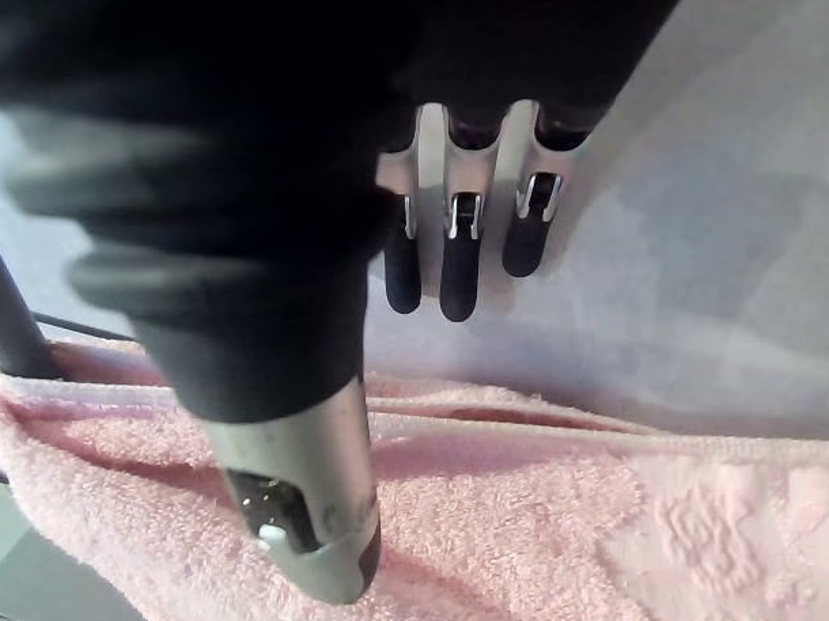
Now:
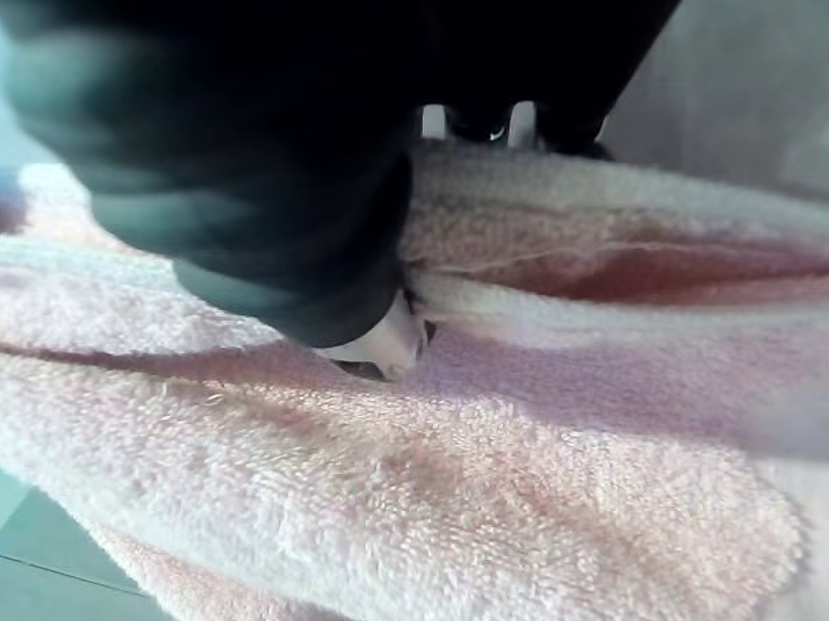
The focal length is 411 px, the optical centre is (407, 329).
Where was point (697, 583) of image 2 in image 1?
out of view
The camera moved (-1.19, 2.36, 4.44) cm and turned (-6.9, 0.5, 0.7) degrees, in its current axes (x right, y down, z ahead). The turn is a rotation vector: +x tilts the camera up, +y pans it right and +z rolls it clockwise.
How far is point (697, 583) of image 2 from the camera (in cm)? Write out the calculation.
In image 1: out of view, so can't triangulate
Estimated depth ≈ 12.5 cm
